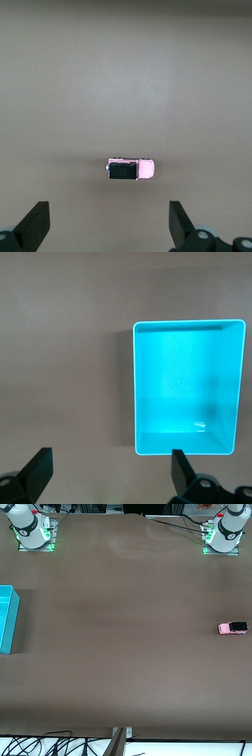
How far must you still advance to be level with the jeep located at x=131, y=169?
(A) 9.1 cm
(B) 18.0 cm
(C) 4.6 cm
(D) 35.9 cm

D

Looking at the image, how far left or right of the fingertips is the jeep located at x=131, y=169?
(A) 3.3 cm to the left
(B) 3.3 cm to the right

B

